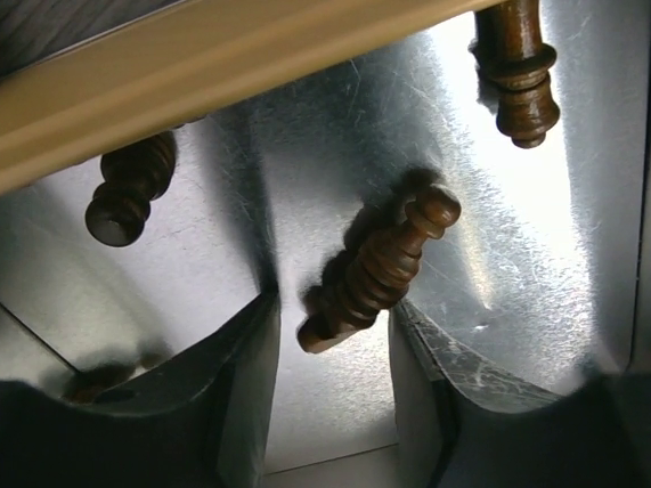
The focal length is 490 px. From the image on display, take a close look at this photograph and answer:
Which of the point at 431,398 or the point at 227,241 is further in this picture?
the point at 227,241

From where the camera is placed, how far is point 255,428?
0.346ft

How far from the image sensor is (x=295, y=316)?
0.520 ft

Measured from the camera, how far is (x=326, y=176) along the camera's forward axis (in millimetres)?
127

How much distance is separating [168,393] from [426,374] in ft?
0.14

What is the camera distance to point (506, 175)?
12.8cm

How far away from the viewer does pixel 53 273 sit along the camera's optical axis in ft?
0.47

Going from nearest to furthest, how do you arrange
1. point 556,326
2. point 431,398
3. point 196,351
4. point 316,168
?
1. point 431,398
2. point 196,351
3. point 316,168
4. point 556,326

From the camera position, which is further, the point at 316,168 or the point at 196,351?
the point at 316,168

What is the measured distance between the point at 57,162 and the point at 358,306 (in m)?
0.09

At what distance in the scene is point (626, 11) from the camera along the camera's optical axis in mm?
104

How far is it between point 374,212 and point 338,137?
25 millimetres

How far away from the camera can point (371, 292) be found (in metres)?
0.13

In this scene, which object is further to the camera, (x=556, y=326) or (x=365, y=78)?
(x=556, y=326)

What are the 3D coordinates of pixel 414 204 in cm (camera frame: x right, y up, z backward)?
(2.3, 1.0, -12.7)

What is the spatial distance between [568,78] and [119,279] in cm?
13.1

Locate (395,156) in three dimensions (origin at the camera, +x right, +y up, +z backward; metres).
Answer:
(0.018, 0.022, -0.124)

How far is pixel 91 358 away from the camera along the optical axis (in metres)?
0.17

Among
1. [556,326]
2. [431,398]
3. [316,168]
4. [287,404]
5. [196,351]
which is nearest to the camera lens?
[431,398]

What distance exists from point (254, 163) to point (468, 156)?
5.4 cm

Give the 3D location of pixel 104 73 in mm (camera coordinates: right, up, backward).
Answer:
(-32, 25, -72)

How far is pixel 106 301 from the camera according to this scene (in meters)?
0.15

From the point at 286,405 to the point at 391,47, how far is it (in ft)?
0.45
